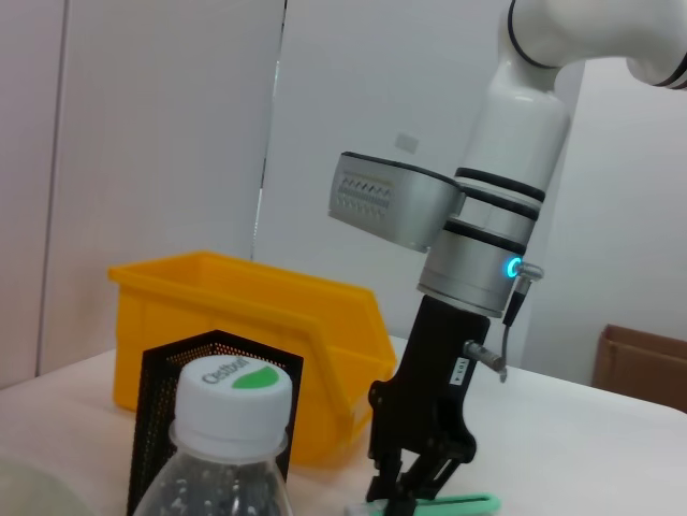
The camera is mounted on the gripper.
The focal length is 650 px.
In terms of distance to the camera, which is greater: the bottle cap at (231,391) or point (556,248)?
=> Point (556,248) lies farther out.
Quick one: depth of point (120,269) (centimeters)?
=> Close to 52.2 centimeters.
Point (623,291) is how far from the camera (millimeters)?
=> Close to 2678 millimeters.
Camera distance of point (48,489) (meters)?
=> That's 0.321 meters.
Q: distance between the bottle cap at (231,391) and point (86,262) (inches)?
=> Just about 20.1 inches.
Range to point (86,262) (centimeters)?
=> Roughly 63.3 centimeters from the viewpoint.
